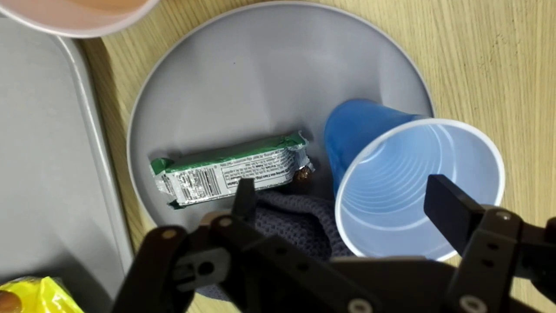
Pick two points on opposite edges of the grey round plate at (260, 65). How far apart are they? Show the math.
Physical size ≈ 23.9 cm
Edges: (127, 137), (419, 74)
Apparent size = sqrt((419 - 127)^2 + (137 - 74)^2) = 299 px
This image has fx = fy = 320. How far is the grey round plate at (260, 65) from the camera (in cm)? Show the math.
Depth = focal length * physical size / apparent size = 320 * 23.9 / 299 = 25.6 cm
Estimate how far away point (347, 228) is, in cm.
18.3
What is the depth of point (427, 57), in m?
0.260
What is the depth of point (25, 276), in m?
0.319
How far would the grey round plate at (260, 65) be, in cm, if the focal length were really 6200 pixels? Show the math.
Depth = focal length * physical size / apparent size = 6200 * 23.9 / 299 = 495.6 cm
